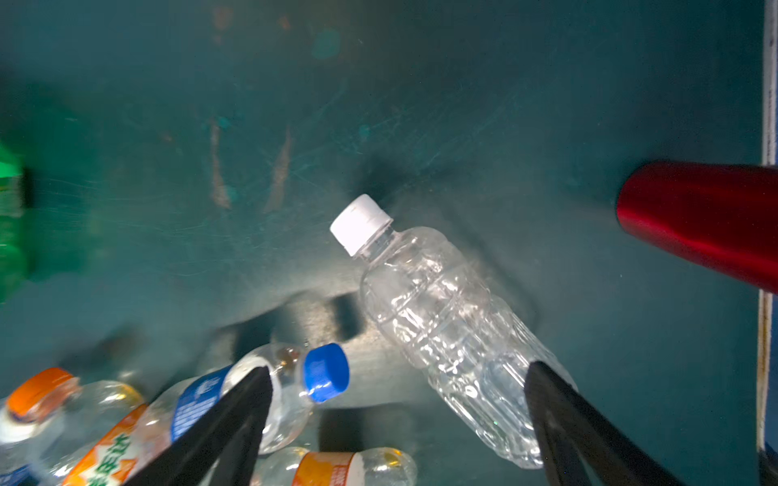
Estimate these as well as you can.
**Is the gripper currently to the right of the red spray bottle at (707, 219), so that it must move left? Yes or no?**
No.

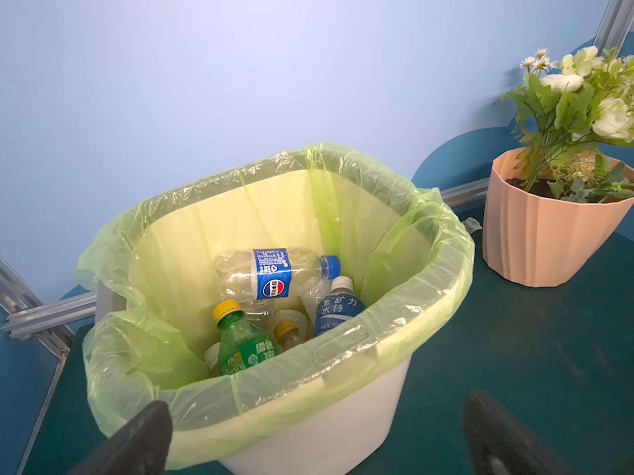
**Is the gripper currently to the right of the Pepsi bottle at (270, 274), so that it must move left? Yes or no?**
Yes.

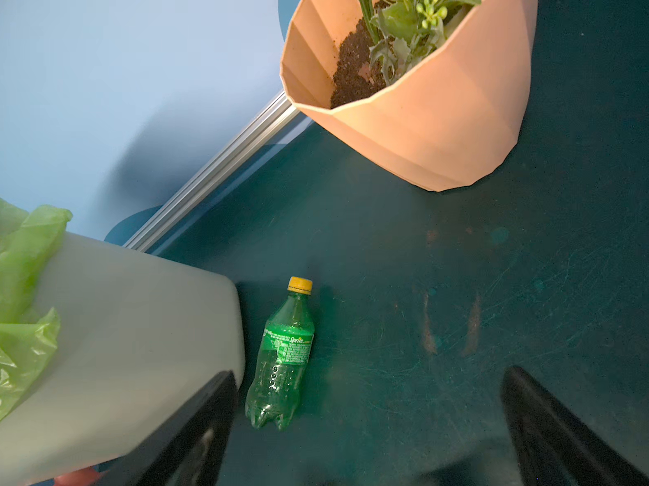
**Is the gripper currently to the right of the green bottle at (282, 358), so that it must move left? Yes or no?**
Yes.

